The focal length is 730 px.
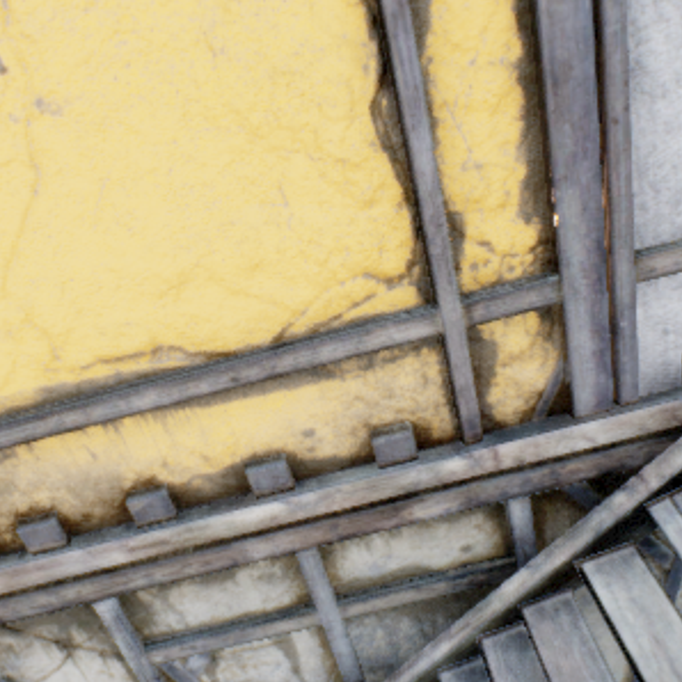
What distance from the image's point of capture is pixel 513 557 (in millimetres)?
2885

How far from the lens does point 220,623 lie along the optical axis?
9.50 ft

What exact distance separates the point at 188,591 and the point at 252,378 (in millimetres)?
995

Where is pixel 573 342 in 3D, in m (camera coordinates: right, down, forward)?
(0.72, -0.01, 2.38)

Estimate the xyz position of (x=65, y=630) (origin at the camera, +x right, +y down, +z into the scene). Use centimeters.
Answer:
(-106, 110, 281)

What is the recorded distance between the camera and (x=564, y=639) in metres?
2.61

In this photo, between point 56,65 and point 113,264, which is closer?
point 56,65

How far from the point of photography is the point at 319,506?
2.59 meters

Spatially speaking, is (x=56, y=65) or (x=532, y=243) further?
(x=532, y=243)

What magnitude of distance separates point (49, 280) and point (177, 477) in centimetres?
84

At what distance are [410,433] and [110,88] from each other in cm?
143

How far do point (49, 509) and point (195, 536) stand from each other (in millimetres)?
515

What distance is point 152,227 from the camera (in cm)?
200

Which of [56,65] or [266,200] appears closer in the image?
[56,65]

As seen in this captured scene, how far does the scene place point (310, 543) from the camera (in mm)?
2652

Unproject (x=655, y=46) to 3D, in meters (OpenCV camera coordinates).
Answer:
(0.81, -0.77, 1.93)

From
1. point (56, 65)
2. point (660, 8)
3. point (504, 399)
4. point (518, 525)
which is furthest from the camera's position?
point (518, 525)

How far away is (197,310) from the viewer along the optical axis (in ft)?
7.10

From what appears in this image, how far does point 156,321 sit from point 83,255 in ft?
0.97

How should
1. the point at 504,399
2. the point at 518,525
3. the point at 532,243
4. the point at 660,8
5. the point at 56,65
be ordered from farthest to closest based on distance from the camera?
the point at 518,525 > the point at 504,399 > the point at 532,243 > the point at 660,8 > the point at 56,65

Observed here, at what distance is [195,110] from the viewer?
1.84m

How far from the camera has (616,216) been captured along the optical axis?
7.05 feet

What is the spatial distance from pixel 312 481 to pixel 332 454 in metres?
0.13
